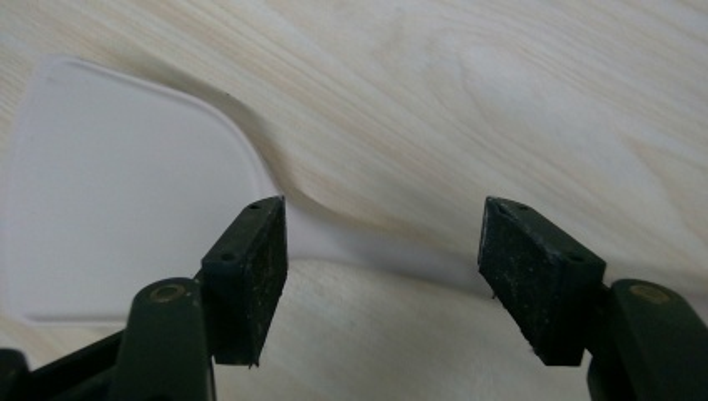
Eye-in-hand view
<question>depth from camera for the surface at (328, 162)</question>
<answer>0.152 m.</answer>
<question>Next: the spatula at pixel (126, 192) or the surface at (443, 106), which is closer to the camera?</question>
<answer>The surface at (443, 106).</answer>
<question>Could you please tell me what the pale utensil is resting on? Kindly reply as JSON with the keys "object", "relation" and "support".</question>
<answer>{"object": "spatula", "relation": "on", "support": "wood-grain surface"}</answer>
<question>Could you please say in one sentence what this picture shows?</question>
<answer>A pale spatula lies on a light wood-grain surface, with the two dark jaws of a gripper on either side of its handle.</answer>
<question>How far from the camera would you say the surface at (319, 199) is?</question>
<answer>0.153 m.</answer>
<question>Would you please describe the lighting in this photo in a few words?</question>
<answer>Rather dim, with soft shadows</answer>
